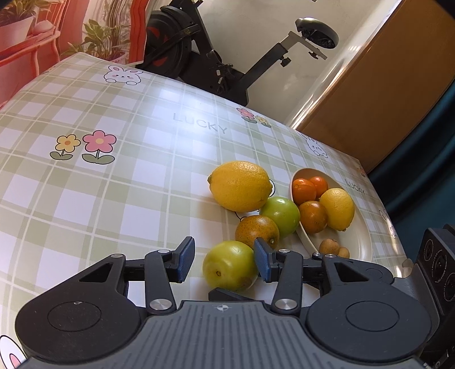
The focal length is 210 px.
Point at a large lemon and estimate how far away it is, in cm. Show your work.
Location: (241, 186)
Edges: (213, 195), (268, 177)
Span in pixels = sqrt((268 - 213)^2 + (195 - 177)^2) = 58 px
Real span ≈ 5.8 cm
Depth = focal length * real span / span in pixels = 210 * 5.8 / 58 = 21.0 cm
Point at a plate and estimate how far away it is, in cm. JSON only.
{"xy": [356, 238], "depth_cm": 30.4}
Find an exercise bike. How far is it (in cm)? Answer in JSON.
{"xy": [173, 26], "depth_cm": 78.7}
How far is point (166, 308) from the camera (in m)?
0.058
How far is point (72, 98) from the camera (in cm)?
22.1
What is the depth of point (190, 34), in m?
0.793
